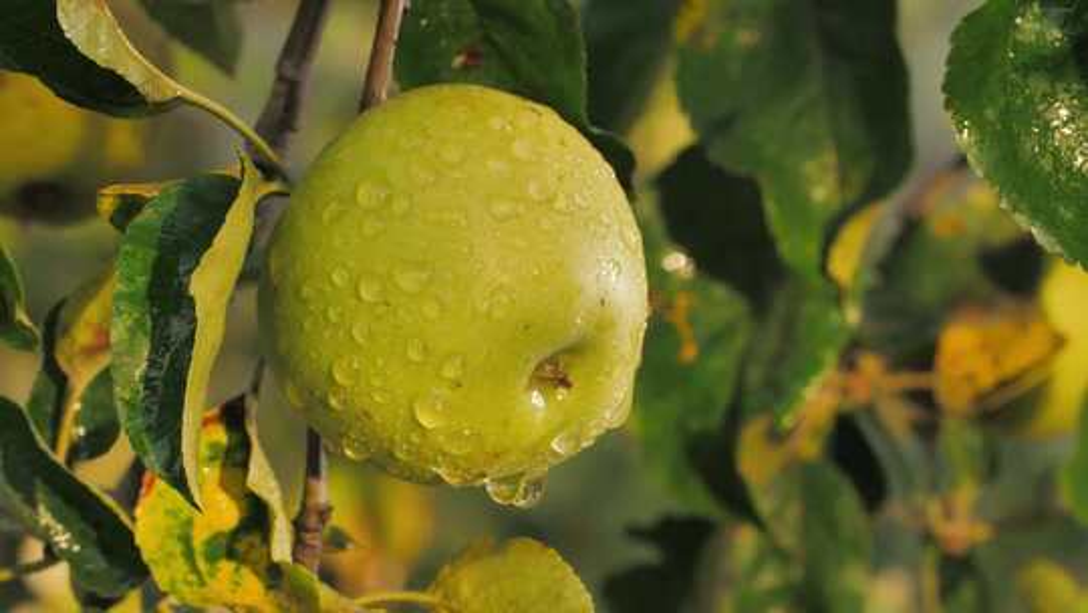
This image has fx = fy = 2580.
Quick one: is the green apple at 458,291 under 9.4 cm wide?
=> Yes.
Is the breadth of the yellow leaf at 992,355 smaller than 1.1 cm?
=> No.
From this vantage point, how far off is the green apple at 458,291? Reply in plain English.
=> From the look of it, the green apple at 458,291 is 44 cm from the camera.
Order the green leaf at 176,311 and the yellow leaf at 992,355 by distance to the camera: which is closest? Reply in plain English.
=> Weighing the green leaf at 176,311 against the yellow leaf at 992,355 for camera distance, the nearer is the green leaf.
